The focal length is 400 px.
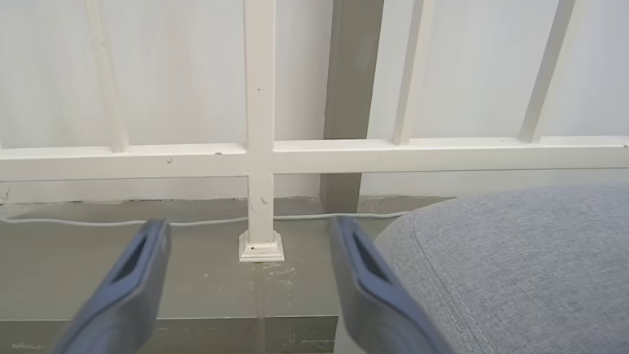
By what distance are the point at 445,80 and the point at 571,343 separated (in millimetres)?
716

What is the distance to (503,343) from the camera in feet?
0.680

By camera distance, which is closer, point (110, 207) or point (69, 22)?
point (69, 22)

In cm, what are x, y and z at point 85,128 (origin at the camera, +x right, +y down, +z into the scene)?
(-47.0, -10.3, 75.3)

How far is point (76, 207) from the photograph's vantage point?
29.96 inches

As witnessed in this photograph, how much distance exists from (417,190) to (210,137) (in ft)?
1.457

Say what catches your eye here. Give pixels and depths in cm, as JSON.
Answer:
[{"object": "white railing", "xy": [259, 149], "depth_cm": 56.6}, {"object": "seat", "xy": [569, 295], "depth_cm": 22.1}]

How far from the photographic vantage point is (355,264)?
92 mm

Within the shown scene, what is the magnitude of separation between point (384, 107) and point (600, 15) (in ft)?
1.415

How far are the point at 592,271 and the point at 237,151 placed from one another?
0.428 meters

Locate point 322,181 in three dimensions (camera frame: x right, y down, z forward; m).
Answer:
(0.014, 0.011, 0.839)

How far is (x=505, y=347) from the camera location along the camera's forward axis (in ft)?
0.672

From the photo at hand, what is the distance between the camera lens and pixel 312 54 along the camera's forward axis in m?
0.787

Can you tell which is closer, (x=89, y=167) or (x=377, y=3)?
(x=89, y=167)

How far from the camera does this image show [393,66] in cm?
77.5

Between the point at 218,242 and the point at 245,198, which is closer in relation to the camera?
the point at 218,242

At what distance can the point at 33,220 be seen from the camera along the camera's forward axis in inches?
24.61

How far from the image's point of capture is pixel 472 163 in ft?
2.074
